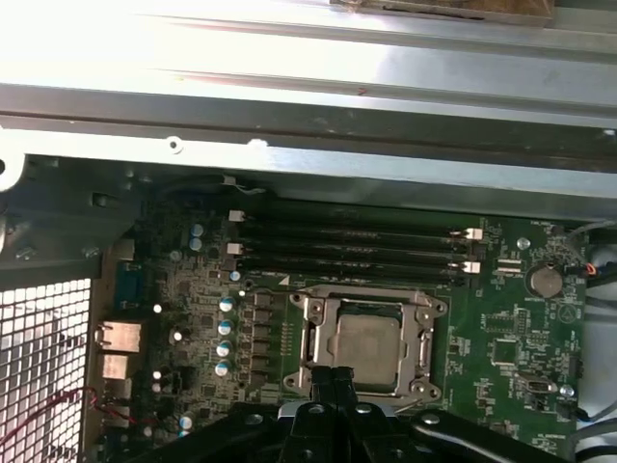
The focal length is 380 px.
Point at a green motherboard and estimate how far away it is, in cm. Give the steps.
Position in the image: (450, 311)
Endpoints: (160, 305), (580, 336)
Span in the image = √((580 − 160)² + (336 − 305)²) = 421 px
True span ≈ 27.7 cm
Depth = focal length × true span / span in the image = 380 × 27.7 / 421 = 25.0 cm
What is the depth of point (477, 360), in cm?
24.9
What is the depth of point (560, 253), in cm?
25.0
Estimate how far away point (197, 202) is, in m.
0.252
